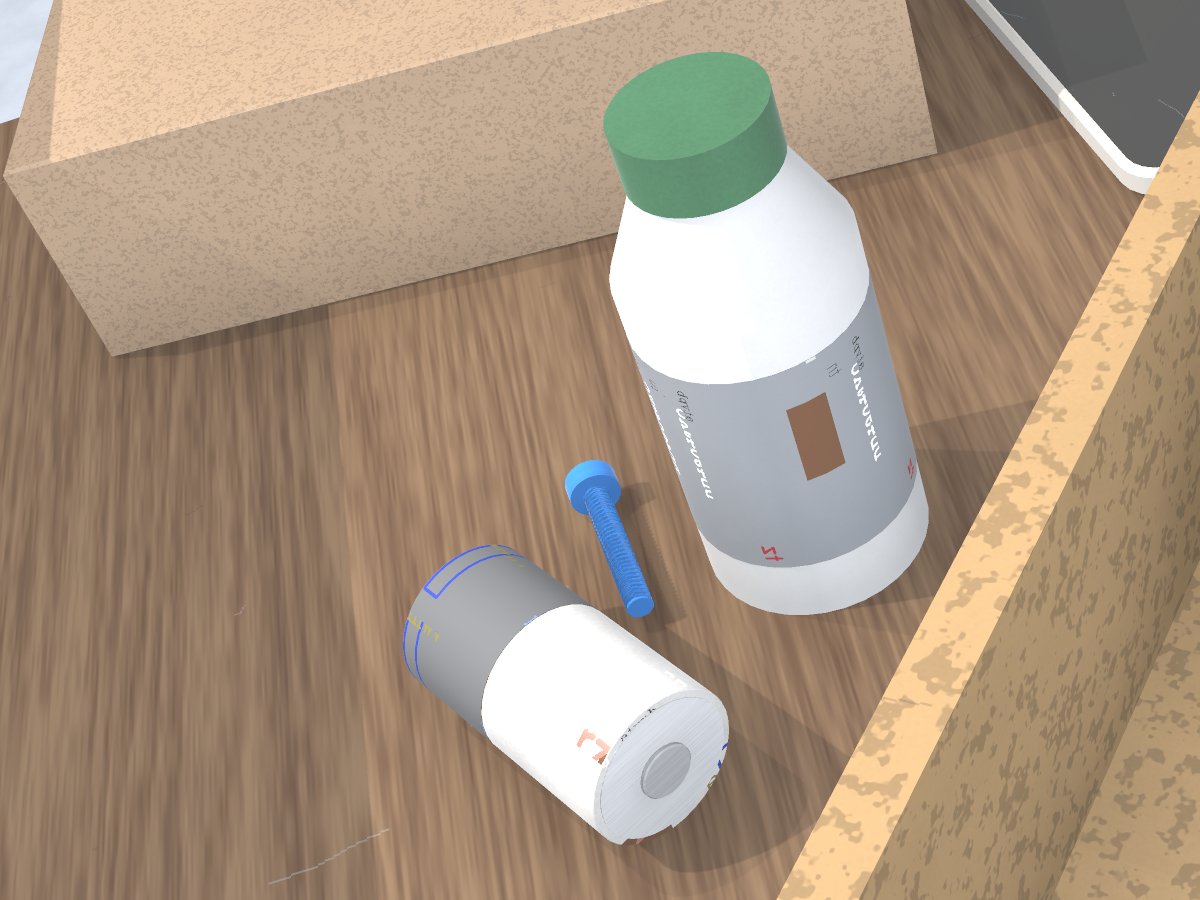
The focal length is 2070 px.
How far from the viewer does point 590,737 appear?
0.372m

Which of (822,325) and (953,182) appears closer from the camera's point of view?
(822,325)

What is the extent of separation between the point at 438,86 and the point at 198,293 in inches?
3.52

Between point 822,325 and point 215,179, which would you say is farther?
point 215,179

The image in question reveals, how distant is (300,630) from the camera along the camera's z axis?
17.96 inches

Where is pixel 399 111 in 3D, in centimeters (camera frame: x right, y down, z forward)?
(-4.8, -8.1, 49.5)

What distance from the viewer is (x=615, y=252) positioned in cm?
38.2

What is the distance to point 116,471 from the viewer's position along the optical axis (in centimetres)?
51.3

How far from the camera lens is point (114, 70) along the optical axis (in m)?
0.523

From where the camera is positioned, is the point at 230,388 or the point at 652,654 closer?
the point at 652,654

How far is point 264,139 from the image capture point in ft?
1.638

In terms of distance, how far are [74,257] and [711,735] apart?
228mm

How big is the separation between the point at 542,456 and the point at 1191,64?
0.181 m

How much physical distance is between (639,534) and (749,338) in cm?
9.2

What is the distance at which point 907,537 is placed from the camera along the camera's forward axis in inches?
16.39

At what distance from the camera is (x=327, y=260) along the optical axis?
52.6cm

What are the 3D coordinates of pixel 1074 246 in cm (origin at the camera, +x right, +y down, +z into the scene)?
(10.8, -4.6, 47.3)
